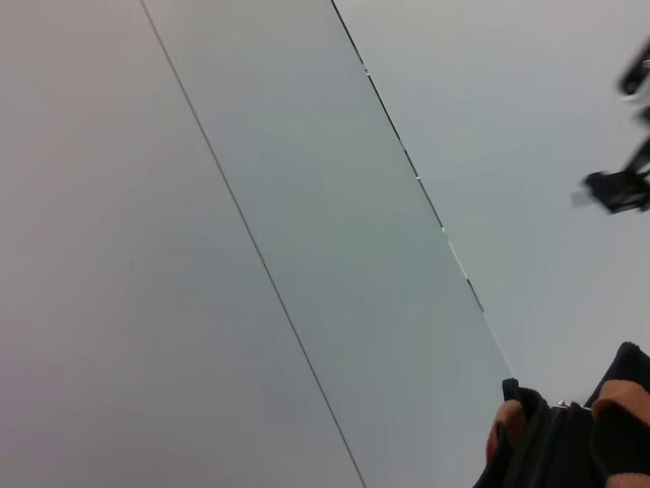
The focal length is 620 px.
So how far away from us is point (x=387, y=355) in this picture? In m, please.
roughly 0.681 metres

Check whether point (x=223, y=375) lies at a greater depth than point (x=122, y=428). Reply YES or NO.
YES

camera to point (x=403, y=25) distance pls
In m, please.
roughly 0.850 metres

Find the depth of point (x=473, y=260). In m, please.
roughly 0.882 metres

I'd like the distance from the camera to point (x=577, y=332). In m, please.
roughly 0.834 metres

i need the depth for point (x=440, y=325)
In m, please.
roughly 0.782 metres

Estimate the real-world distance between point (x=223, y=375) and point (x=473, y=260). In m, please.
roughly 0.484 metres

